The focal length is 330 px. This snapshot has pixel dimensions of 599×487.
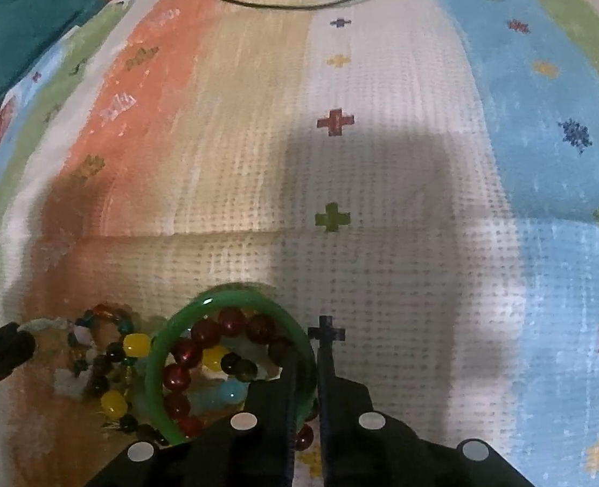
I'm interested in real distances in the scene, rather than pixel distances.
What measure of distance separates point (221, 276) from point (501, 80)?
0.658 feet

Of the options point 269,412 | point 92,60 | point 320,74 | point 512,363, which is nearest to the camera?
point 269,412

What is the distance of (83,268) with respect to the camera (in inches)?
7.12

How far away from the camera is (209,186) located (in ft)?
0.585

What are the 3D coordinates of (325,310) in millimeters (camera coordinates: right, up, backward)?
(11, -28, -138)

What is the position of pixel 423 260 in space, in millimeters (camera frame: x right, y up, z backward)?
(52, -7, -133)

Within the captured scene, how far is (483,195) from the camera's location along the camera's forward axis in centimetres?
13.7

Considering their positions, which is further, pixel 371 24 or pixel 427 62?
pixel 371 24

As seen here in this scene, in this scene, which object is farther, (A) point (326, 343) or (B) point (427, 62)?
(B) point (427, 62)

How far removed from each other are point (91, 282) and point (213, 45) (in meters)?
0.206

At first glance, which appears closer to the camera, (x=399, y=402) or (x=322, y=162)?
(x=399, y=402)

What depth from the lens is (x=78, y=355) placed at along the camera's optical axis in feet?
0.522

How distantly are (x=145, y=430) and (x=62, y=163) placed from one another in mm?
234

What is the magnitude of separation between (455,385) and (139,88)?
0.306 meters

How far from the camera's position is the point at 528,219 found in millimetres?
126

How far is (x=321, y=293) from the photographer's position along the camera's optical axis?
141 mm

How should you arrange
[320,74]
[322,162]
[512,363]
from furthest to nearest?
[320,74]
[322,162]
[512,363]

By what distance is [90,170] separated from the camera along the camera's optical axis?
0.706 feet

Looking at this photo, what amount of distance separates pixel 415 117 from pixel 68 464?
0.955 feet

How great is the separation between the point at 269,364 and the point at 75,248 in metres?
0.159

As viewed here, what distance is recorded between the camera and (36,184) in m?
0.233

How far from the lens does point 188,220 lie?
174 millimetres

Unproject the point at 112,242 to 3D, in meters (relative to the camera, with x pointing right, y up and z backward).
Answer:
(-0.115, 0.003, -0.182)
